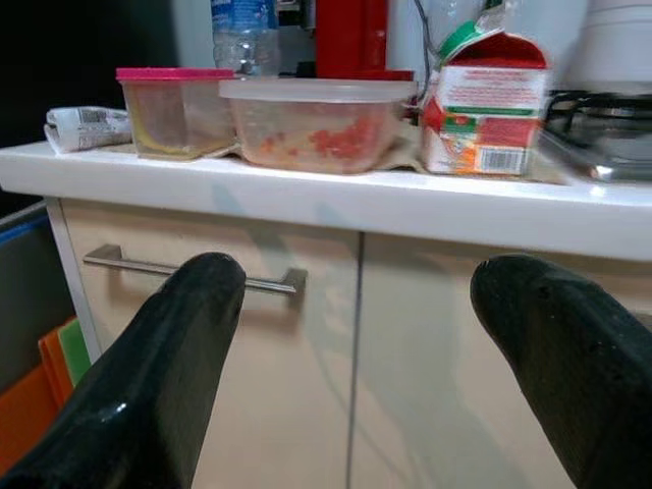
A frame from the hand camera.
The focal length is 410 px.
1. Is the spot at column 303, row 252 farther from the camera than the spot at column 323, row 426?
No.
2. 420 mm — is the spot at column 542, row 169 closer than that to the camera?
Yes.
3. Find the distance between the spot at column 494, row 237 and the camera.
279 mm.
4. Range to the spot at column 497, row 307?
93 mm.
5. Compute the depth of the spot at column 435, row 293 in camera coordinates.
322 mm.
